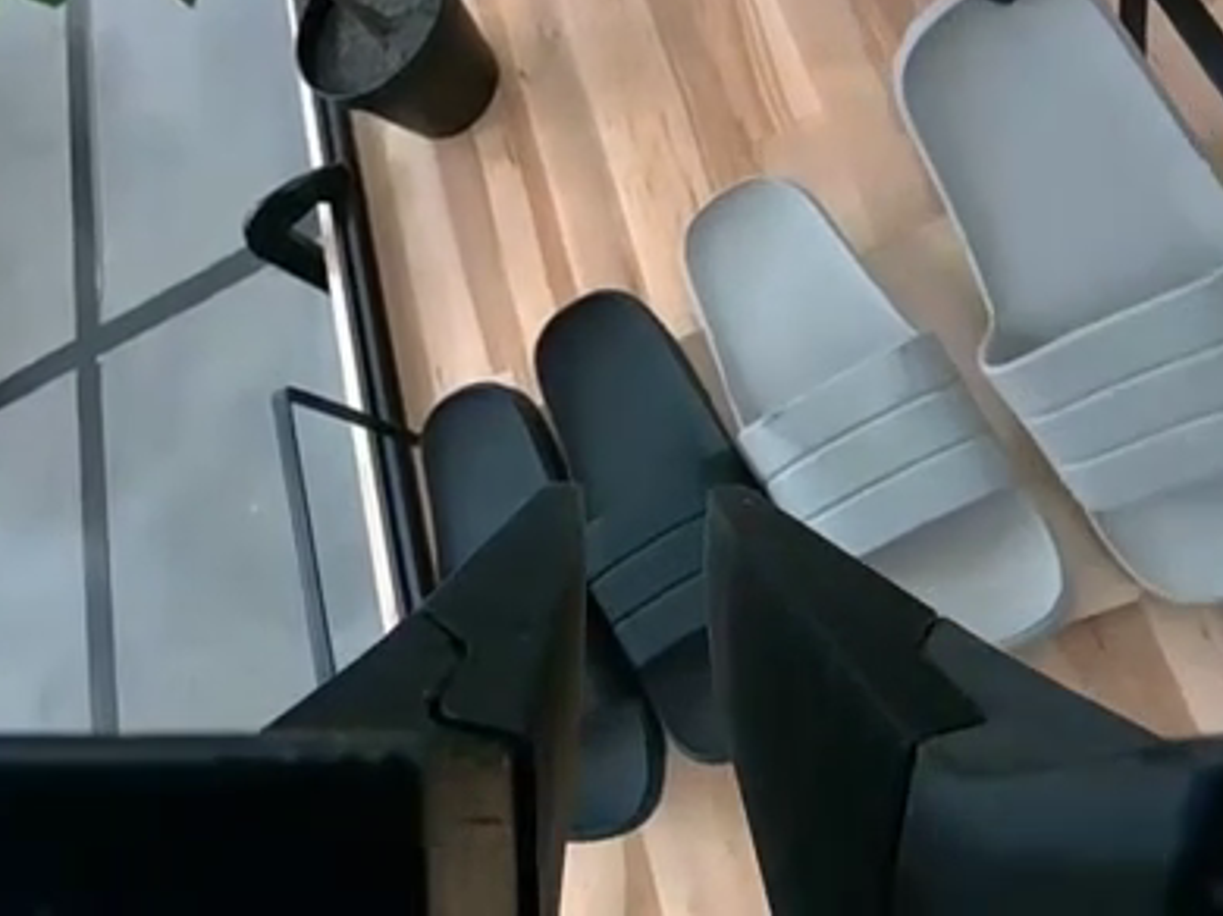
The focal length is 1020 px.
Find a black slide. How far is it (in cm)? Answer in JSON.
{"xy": [647, 447], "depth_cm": 51.4}
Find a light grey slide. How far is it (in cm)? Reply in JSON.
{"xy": [1158, 362], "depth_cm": 35.7}
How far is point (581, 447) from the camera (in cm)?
53.1
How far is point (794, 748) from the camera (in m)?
0.076
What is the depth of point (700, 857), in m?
0.517
